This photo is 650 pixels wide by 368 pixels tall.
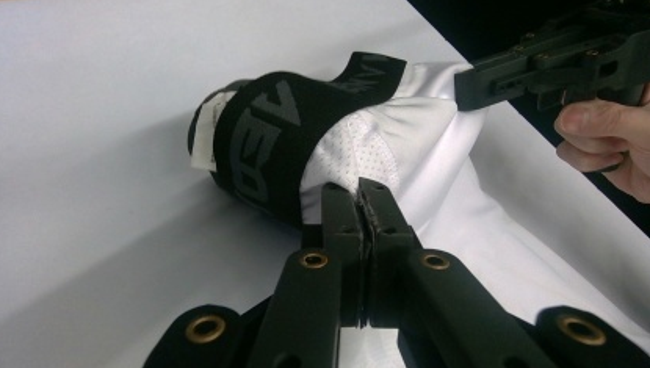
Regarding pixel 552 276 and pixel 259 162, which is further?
pixel 552 276

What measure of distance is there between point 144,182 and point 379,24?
0.288 m

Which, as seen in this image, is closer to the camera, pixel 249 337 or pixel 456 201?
pixel 249 337

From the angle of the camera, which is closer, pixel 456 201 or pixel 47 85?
pixel 47 85

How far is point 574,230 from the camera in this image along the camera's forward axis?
0.314m

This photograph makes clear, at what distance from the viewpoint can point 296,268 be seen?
0.228ft

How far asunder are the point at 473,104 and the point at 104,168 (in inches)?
7.62

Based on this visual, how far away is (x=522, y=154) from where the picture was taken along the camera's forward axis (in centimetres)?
34.6

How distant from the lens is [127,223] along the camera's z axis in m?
0.138

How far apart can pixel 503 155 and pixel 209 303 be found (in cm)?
29.6

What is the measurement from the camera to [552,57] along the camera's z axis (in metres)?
0.185

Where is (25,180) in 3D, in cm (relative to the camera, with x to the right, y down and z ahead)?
(-11.7, -0.1, 13.1)

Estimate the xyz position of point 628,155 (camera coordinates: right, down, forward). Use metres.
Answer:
(0.210, -0.019, 0.235)

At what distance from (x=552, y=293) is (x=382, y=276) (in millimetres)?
234

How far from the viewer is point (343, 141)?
0.375ft

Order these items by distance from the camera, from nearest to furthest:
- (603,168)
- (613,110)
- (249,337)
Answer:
(249,337), (613,110), (603,168)

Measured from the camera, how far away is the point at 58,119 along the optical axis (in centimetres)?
14.9

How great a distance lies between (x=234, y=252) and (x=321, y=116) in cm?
7.8

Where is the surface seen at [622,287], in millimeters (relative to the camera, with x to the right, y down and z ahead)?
(264, 92, 302)

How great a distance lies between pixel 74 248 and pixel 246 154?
74 millimetres

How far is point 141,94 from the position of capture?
175 millimetres

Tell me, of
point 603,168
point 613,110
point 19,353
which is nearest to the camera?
point 19,353

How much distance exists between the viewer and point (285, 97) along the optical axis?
4.65 inches
